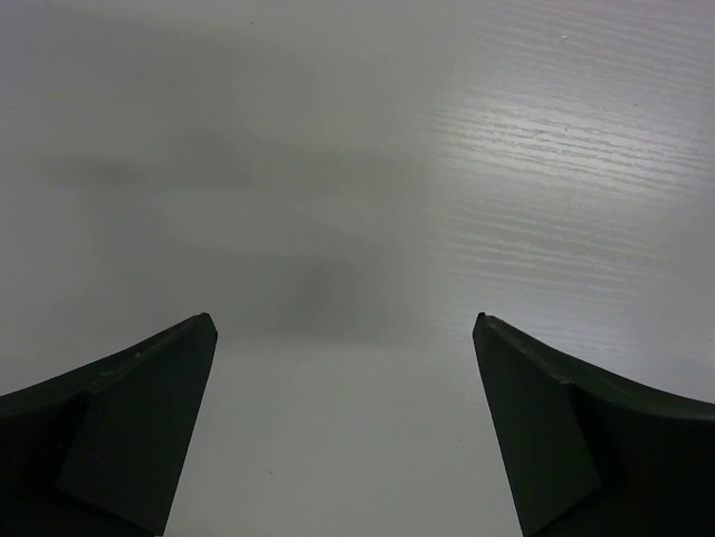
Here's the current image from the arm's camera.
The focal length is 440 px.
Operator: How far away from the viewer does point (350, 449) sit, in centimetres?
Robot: Close to 25.5 centimetres.
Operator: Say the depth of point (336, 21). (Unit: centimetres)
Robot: Its depth is about 18.4 centimetres.
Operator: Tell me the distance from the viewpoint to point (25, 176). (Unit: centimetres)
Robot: 20.9 centimetres, roughly.
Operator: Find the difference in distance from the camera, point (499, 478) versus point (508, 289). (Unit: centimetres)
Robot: That's about 3.8 centimetres.
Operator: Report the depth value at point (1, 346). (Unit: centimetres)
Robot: I'd say 23.9 centimetres.
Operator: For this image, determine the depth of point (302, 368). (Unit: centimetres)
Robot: 23.8 centimetres or so.
